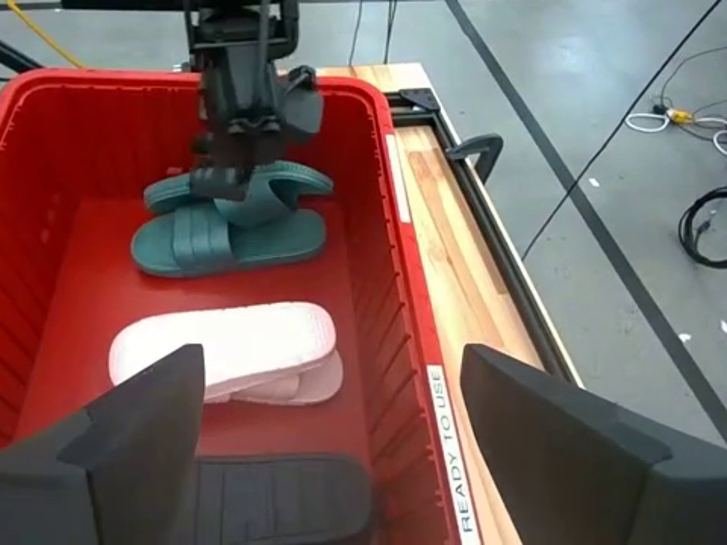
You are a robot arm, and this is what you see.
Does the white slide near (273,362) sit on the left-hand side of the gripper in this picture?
Yes.
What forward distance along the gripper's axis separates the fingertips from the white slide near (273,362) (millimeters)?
332 mm.
